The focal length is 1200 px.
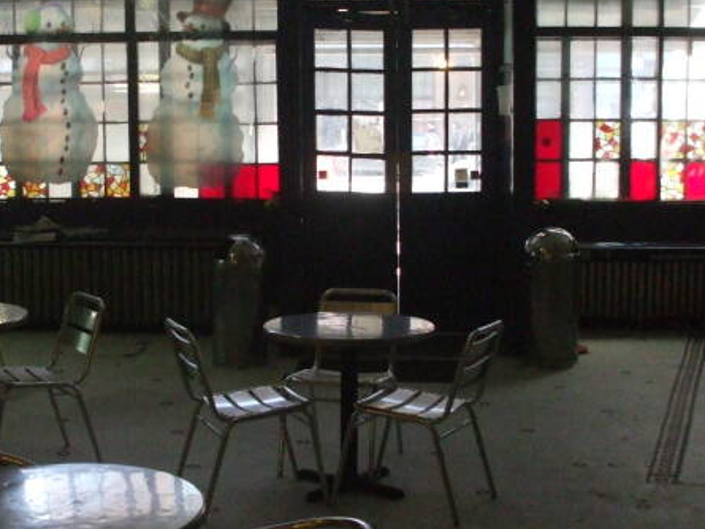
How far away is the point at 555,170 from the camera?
10292 mm

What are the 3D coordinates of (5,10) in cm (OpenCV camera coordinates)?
(-294, -215, 997)

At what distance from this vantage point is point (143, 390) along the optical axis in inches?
306

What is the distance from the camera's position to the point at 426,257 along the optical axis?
931cm

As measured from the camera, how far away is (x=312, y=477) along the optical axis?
19.4ft

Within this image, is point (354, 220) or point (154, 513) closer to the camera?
point (154, 513)

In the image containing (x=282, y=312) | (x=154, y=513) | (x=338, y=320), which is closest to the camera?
(x=154, y=513)

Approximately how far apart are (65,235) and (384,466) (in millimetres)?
4686

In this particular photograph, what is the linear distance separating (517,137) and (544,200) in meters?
0.86

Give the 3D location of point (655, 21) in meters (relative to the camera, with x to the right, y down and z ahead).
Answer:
(2.53, -2.04, 10.25)

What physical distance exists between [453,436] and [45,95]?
5.13 meters

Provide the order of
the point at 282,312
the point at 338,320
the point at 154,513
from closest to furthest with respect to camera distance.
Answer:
the point at 154,513
the point at 338,320
the point at 282,312

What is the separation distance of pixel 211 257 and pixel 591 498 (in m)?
4.75

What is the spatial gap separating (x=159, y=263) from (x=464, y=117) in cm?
272

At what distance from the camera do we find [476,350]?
208 inches

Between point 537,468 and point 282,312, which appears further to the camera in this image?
point 282,312

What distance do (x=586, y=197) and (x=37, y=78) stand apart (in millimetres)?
4764

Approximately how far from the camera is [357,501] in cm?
560

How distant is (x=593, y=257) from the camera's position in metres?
10.1

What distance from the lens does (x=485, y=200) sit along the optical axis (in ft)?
30.6

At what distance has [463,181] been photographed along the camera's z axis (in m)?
9.38

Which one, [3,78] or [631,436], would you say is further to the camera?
[3,78]

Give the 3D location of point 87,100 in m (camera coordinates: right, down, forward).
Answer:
(-2.24, -1.39, 10.04)
